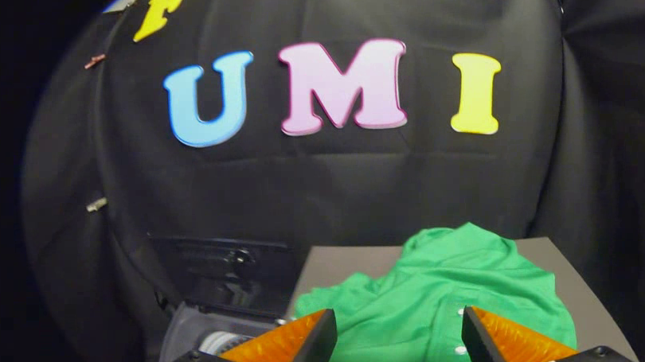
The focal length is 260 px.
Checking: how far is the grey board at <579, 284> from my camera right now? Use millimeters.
Estimated at 183 mm.
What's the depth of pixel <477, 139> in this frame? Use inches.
The depth is 29.1 in.
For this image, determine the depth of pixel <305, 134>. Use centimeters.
79.3 cm or so.
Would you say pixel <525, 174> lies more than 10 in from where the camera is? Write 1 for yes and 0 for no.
1
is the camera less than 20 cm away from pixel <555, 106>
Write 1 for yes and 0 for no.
0
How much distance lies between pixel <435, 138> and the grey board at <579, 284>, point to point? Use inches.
Best guess: 25.7 in.
